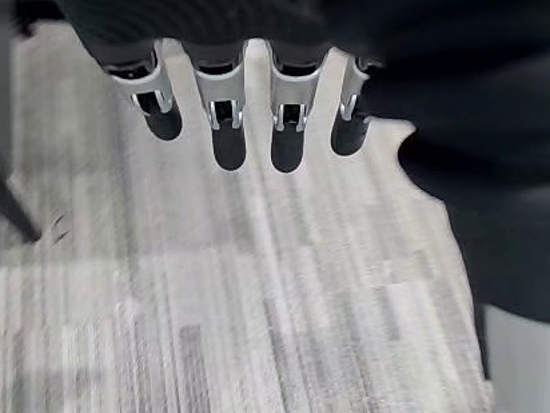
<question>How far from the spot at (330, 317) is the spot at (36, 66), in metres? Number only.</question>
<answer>0.625</answer>
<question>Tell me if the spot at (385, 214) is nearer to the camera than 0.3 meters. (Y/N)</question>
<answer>N</answer>
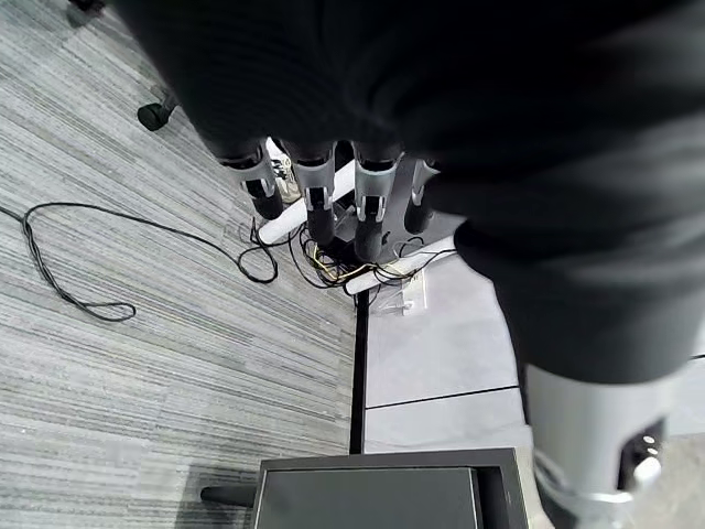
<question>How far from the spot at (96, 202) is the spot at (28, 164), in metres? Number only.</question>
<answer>0.111</answer>
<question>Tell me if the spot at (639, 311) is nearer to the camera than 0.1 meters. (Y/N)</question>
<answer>Y</answer>
